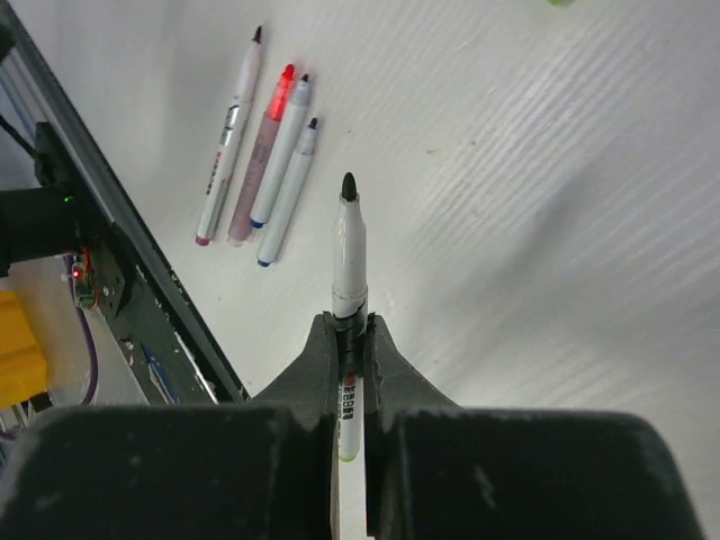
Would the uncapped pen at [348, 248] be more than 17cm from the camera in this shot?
no
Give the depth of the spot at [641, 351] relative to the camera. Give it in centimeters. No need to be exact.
Close to 13cm.
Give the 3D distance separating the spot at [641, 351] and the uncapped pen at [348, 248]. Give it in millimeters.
That's roughly 98mm.
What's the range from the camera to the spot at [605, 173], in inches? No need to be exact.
That's 5in.
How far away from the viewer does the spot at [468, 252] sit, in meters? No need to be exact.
The camera is 0.17m from the spot at [468, 252].
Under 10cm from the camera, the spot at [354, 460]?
no
